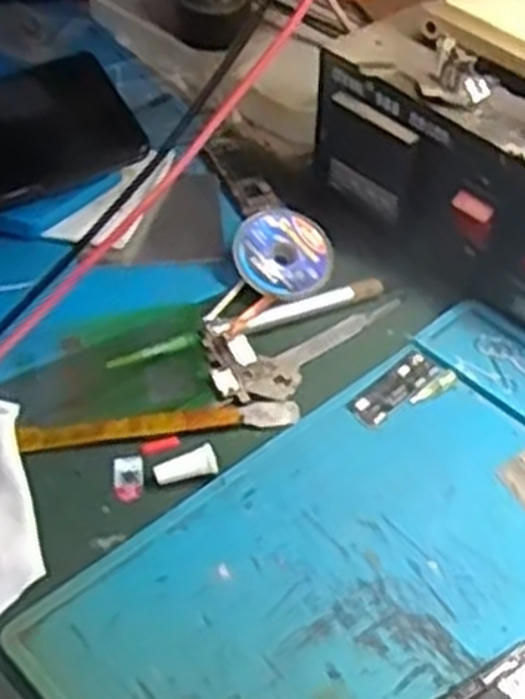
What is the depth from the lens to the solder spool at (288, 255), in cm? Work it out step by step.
Opposite edges: (231, 254), (333, 254)
Physical size parallel to the image plane ≈ 4.7 cm
Apparent size = 333 − 231 = 102 px
Focal length ≈ 1030 px
Distance from the camera = focal length × physical size ÷ apparent size = 1030 × 4.7 ÷ 102 = 47.5 cm
